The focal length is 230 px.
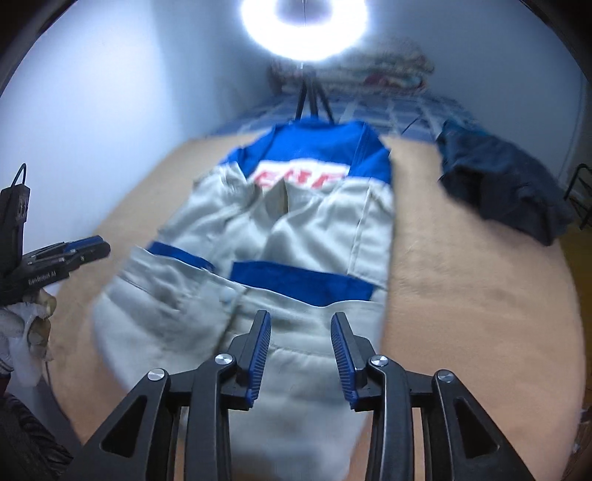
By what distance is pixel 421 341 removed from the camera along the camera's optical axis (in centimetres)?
17.4

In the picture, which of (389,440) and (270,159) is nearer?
(389,440)

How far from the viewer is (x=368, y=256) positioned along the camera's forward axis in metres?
0.220

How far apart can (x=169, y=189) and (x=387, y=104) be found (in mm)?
818

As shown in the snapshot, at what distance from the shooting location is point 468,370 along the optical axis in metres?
0.143

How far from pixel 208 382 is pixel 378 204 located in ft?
0.843

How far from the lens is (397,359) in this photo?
16.9 cm

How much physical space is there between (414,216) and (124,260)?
0.448 metres

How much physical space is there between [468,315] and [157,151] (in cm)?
72.1

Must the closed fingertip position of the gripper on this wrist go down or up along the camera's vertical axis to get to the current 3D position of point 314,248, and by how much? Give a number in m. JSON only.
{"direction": "up", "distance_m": 0.044}

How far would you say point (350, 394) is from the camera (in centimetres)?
6.6

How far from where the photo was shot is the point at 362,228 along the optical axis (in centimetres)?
24.0

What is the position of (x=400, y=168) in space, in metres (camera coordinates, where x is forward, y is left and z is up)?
(0.351, -0.185, 0.154)

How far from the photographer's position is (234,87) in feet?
2.194

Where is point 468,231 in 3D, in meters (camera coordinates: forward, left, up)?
(0.243, -0.235, 0.033)

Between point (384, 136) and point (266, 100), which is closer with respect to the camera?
point (384, 136)

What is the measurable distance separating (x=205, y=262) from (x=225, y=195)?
11.1cm

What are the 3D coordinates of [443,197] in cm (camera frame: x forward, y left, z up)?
(29.1, -22.8, 9.0)

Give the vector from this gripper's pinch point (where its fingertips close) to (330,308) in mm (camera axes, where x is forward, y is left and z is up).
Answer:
(61, -29, -8)

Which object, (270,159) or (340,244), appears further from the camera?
(270,159)

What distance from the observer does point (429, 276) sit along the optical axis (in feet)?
0.699

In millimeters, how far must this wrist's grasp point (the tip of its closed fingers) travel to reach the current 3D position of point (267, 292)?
77

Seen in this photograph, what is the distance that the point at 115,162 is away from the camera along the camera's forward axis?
379 mm

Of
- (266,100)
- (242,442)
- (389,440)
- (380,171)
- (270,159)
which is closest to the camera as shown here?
(389,440)

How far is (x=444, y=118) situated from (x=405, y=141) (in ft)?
1.441

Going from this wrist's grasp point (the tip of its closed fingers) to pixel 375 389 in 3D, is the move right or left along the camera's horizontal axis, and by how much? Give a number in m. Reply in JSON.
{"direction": "right", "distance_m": 0.026}

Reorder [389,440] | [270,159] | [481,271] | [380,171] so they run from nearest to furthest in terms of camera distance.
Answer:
[389,440]
[481,271]
[380,171]
[270,159]
